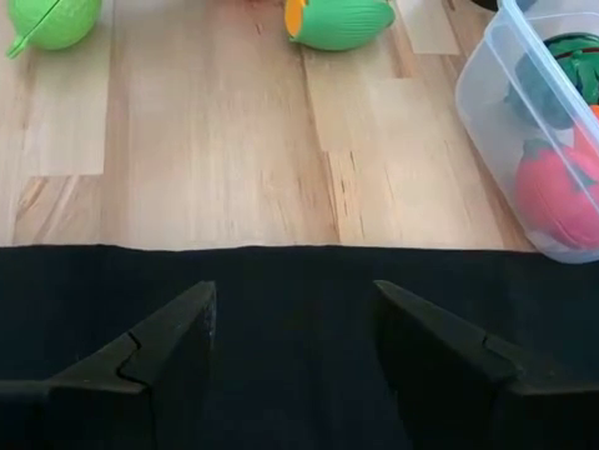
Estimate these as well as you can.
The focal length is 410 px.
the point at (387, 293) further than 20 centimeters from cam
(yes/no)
no
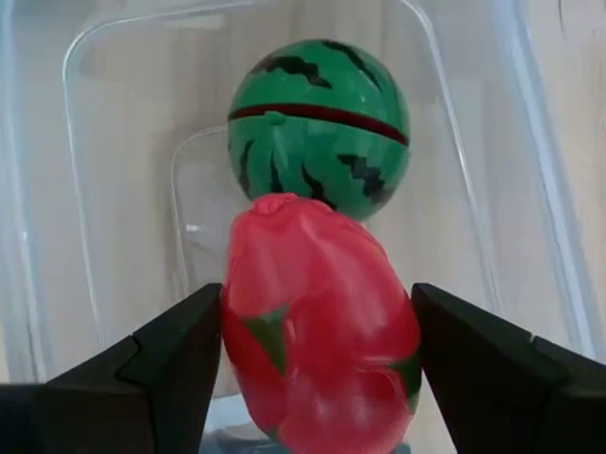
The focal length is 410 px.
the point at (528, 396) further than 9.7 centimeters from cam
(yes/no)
no
